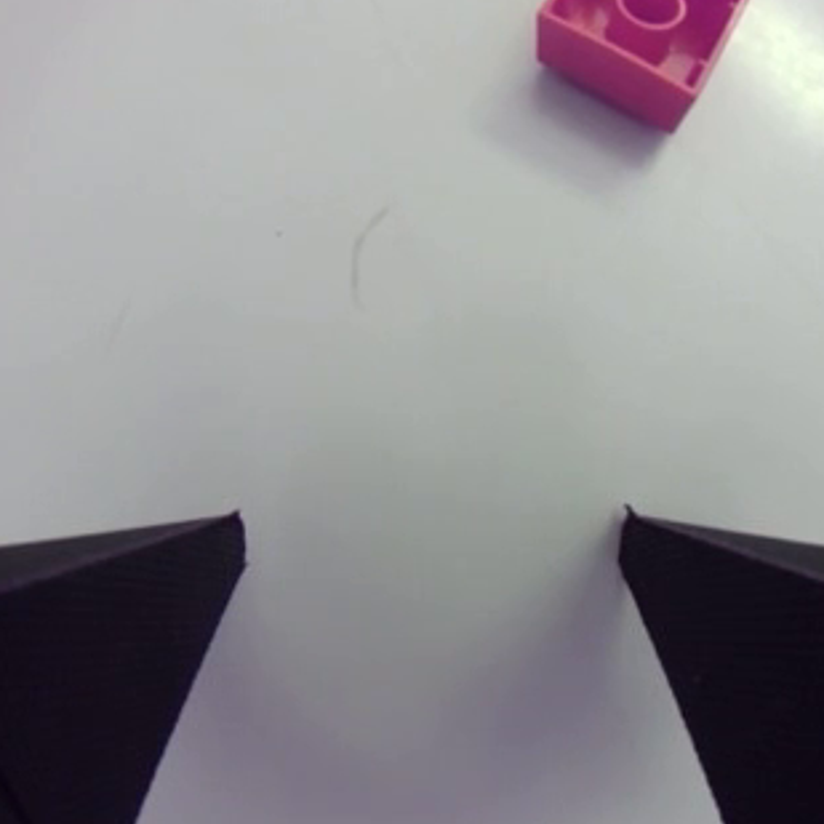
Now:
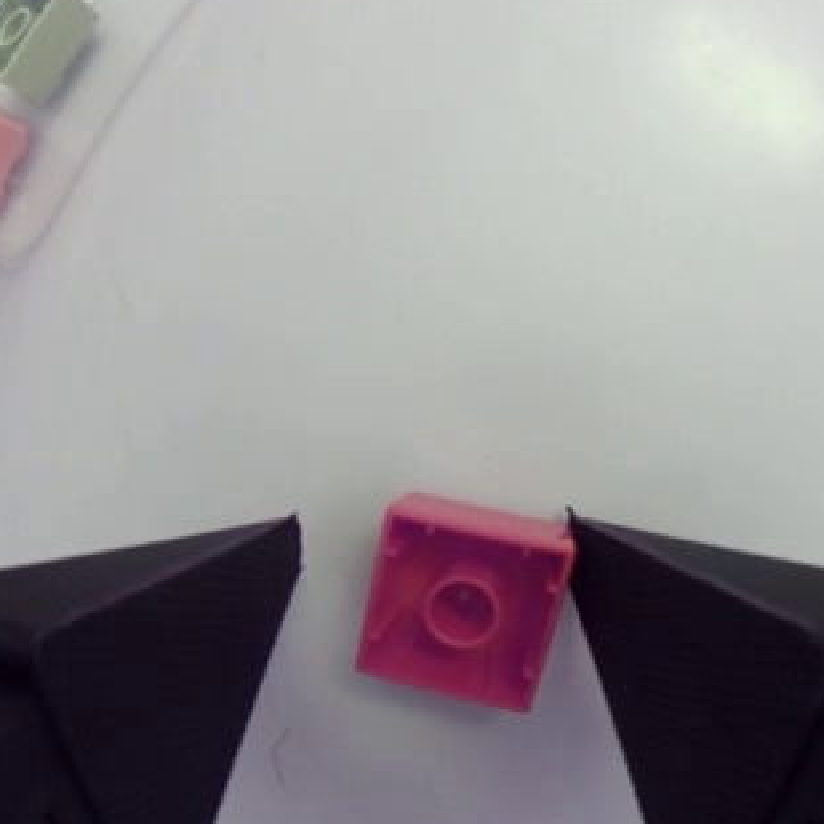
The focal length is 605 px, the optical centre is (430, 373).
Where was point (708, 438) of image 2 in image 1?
[806, 6]
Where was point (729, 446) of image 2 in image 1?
[823, 17]
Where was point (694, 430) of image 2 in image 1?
out of view
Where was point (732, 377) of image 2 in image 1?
out of view
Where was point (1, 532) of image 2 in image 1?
[93, 54]
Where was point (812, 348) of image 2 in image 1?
out of view
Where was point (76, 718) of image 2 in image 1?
on the gripper
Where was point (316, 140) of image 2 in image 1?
out of view
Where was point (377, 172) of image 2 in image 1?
out of view
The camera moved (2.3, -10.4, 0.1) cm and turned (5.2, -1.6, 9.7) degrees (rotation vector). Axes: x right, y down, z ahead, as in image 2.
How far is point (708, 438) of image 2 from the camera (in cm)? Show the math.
Same point in image 1: (806, 6)
Lens distortion: too large to triangulate
Depth: about 10.8 cm
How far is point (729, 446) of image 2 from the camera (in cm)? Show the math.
Same point in image 1: (823, 17)
Lens distortion: too large to triangulate
Depth: about 10.7 cm
